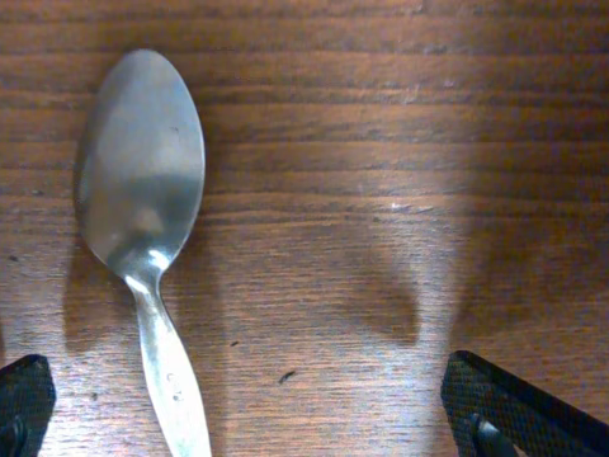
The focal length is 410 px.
- Drag the long shiny metal handle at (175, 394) horizontally toward the nearest side edge of the frame. Which of its sides is at the back, right or left?
= right
- Because of the long shiny metal handle, which side of the frame is the risky lane, right or left?
= left
